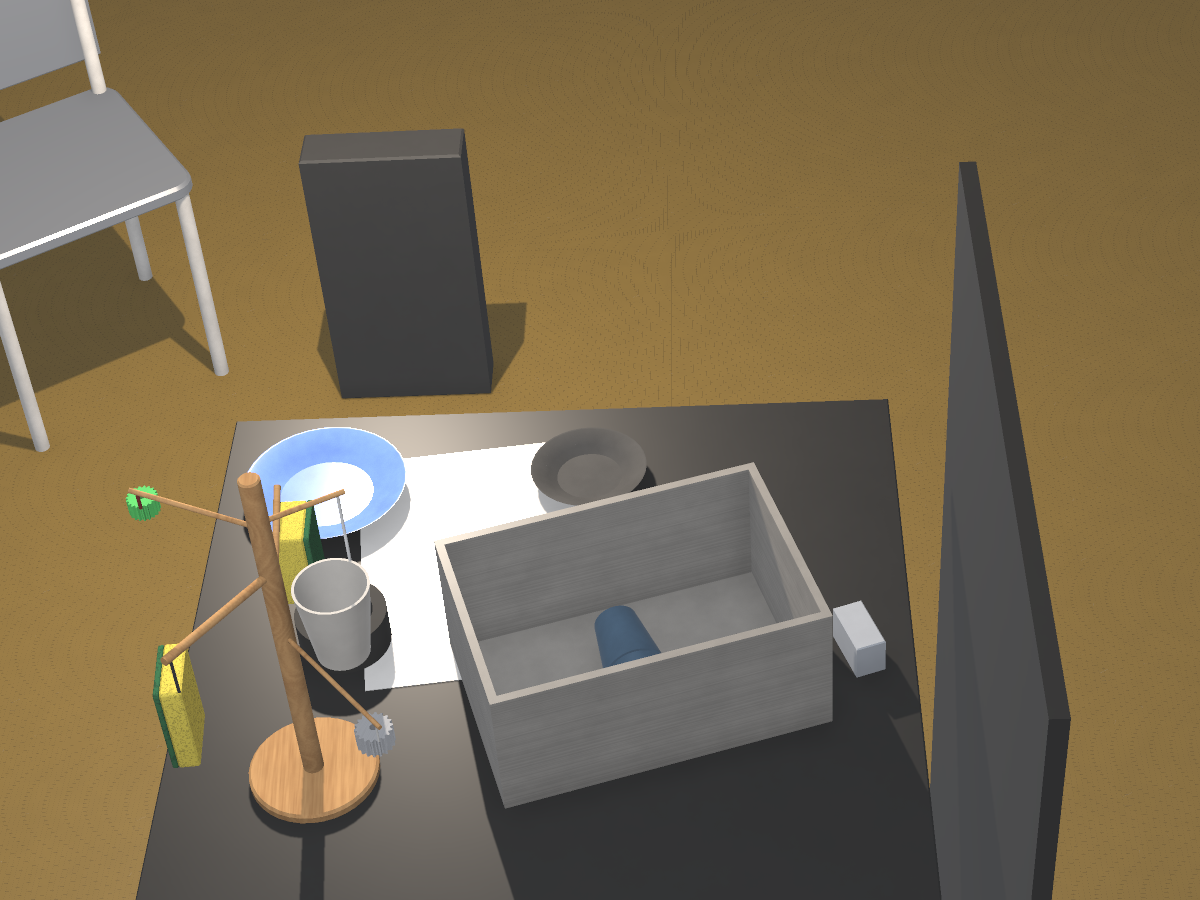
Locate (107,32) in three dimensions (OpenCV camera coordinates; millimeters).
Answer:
(-1185, -1005, 5550)

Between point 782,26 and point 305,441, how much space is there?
2.717 meters

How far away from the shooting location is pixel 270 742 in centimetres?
259.7

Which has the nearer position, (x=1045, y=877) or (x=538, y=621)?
(x=1045, y=877)

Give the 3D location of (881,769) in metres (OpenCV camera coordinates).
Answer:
(0.309, 0.350, 2.528)

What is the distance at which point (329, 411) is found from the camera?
14.605ft

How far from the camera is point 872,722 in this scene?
8.462ft

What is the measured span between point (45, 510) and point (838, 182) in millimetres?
1789

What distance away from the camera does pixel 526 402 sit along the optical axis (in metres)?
4.433

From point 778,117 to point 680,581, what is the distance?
253.8 centimetres

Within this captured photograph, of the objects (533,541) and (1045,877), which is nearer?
(1045,877)

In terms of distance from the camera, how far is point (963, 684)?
291.7 centimetres

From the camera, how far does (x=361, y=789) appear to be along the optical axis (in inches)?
99.90

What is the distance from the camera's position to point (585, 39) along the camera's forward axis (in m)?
5.386

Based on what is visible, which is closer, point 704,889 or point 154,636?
point 704,889

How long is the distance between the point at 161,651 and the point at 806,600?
69.8 cm

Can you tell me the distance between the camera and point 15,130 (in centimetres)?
441.9

